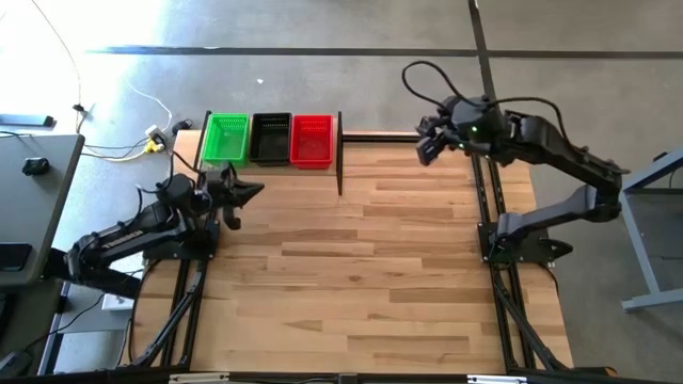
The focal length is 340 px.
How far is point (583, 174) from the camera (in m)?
0.614
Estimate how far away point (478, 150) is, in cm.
64.2
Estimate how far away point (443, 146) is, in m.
0.720
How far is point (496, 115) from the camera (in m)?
0.565
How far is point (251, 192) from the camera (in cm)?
85.9
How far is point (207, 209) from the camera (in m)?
0.846
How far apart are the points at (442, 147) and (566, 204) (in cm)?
31.6
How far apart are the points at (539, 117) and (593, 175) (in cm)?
15.0
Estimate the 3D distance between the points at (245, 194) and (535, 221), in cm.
71.7
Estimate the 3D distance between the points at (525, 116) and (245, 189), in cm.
63.4
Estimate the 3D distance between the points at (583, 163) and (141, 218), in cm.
94.4
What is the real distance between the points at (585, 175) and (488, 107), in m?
0.233
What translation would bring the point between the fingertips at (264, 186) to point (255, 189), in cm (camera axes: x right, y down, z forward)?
-1.8, 0.8, -1.4
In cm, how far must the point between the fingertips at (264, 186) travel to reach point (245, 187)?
4.5
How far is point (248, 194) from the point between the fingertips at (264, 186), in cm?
4.5
